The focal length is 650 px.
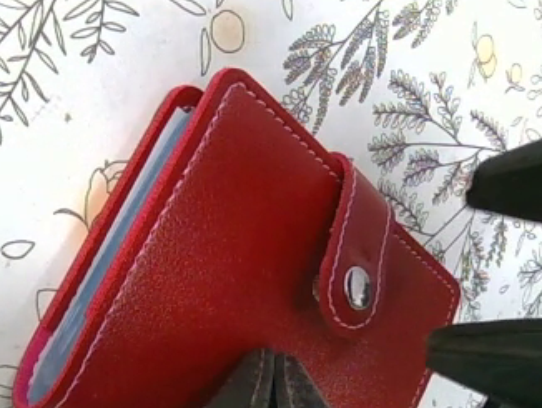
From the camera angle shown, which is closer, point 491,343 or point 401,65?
point 491,343

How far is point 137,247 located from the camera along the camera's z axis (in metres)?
0.120

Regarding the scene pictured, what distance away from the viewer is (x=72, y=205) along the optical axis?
0.424ft

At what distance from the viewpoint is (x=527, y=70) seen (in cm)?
22.8

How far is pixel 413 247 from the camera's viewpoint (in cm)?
17.5

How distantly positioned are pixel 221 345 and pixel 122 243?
0.099ft

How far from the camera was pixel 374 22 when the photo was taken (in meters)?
0.178

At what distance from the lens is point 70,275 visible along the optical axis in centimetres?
12.8

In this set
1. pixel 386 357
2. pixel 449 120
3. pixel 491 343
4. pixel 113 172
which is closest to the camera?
pixel 491 343

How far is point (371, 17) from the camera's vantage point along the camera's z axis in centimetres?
17.7

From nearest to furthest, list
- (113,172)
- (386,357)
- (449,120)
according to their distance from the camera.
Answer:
(113,172) < (386,357) < (449,120)

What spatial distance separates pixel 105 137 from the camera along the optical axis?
132 mm

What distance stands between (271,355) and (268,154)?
0.141 ft

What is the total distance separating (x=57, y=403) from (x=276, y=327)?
0.050 meters

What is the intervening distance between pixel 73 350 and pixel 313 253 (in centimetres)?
5.8

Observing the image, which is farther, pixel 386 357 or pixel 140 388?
pixel 386 357

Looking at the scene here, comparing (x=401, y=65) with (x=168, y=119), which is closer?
(x=168, y=119)

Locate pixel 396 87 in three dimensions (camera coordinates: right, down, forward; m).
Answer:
(0.035, -0.032, 0.186)

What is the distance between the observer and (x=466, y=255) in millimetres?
219

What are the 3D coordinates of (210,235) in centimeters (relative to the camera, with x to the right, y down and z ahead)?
(-1.2, 0.6, 12.9)

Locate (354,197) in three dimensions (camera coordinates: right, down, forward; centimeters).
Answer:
(1.9, -0.1, 14.9)

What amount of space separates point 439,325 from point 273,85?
0.272 ft
